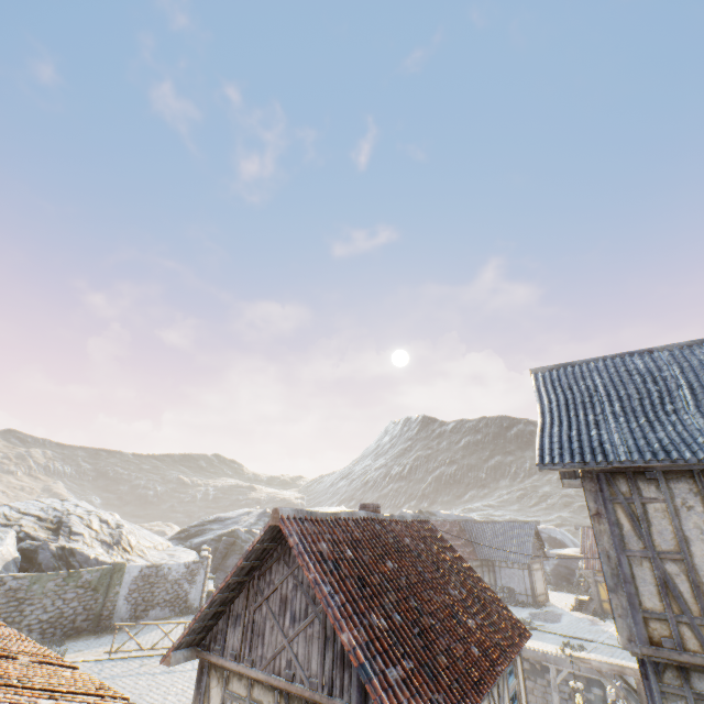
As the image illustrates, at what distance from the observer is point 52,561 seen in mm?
20375

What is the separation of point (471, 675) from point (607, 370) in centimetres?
757

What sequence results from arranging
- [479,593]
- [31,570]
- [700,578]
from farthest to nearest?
[31,570], [479,593], [700,578]

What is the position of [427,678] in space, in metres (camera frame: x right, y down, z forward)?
(1.28, 5.56, 6.00)

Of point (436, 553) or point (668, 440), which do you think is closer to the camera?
point (668, 440)

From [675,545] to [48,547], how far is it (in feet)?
95.5

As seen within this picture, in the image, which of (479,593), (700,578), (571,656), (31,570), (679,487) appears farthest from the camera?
(31,570)

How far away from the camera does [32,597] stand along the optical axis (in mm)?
17266

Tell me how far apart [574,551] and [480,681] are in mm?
47357

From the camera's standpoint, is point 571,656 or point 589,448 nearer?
point 589,448

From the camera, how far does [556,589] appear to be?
34344 millimetres

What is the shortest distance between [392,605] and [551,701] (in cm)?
1753

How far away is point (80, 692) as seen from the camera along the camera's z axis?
542 cm

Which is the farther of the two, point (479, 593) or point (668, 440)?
point (479, 593)

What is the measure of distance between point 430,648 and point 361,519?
3.24 m

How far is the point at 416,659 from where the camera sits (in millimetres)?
6289

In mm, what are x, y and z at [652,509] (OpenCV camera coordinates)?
(5505, 2889, 6441)

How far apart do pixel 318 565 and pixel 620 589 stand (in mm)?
5486

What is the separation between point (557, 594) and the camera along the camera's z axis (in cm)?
3269

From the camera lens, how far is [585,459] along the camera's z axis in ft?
22.7

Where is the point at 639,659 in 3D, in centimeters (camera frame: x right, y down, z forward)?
(511, 547, 626)

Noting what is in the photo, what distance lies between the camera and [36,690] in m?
4.99

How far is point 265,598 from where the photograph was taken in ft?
24.6
